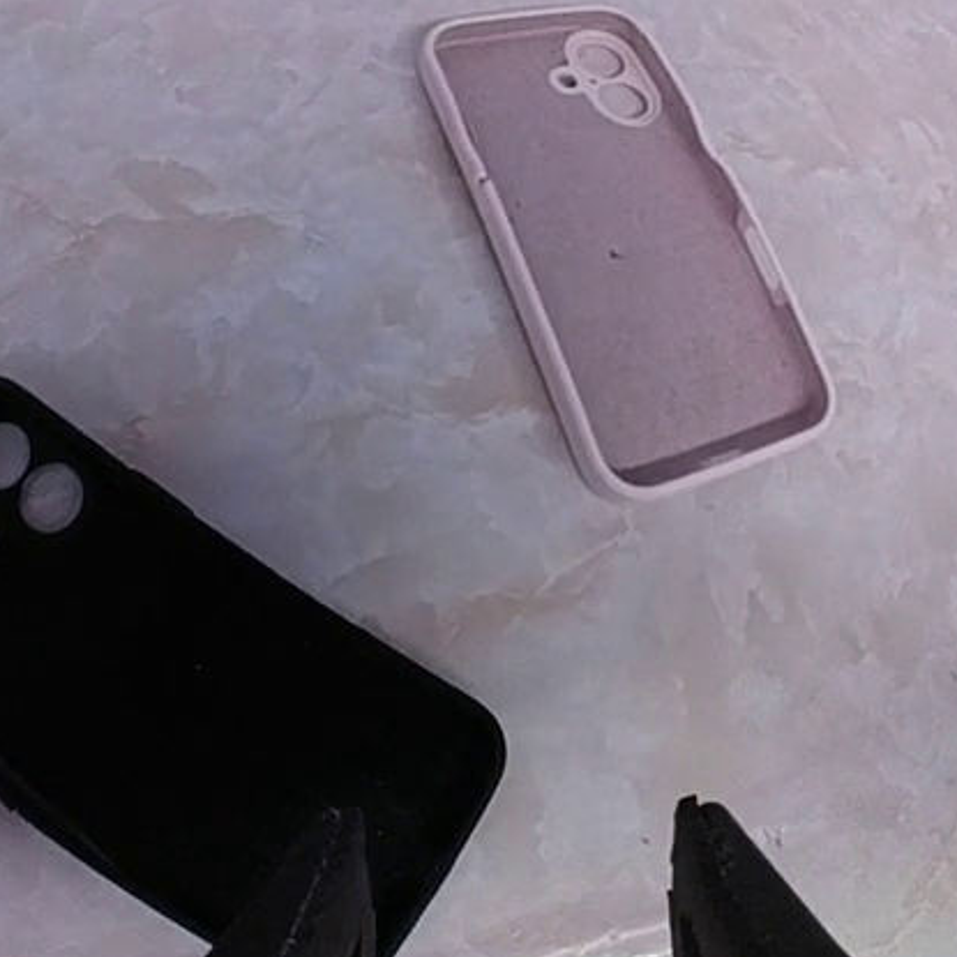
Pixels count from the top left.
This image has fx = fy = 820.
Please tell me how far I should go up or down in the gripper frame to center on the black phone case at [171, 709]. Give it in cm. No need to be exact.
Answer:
Move the gripper 3cm down.
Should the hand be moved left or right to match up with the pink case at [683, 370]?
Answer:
My answer: right.
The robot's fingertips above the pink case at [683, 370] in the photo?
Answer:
No.
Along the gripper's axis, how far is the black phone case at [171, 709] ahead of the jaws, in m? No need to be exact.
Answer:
0.05m in the pointing direction.
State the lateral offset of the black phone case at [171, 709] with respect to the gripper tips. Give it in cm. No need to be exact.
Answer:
That's 7cm left.
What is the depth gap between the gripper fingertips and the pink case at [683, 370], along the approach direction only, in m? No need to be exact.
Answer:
Approx. 0.13m.
